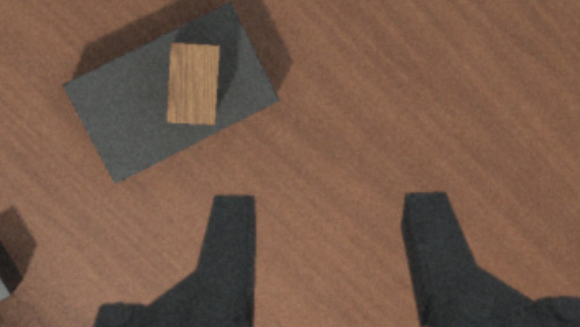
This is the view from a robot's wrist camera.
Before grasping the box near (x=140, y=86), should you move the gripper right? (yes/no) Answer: No
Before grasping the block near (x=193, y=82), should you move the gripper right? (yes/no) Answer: No
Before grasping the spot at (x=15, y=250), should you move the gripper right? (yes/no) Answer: No
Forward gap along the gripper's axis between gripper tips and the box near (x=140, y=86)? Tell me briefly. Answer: 26.7 cm from the fingertips.
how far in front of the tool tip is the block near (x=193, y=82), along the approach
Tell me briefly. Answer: 24.2 cm more.
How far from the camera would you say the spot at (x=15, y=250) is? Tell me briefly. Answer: Somewhere near 47.6 cm.
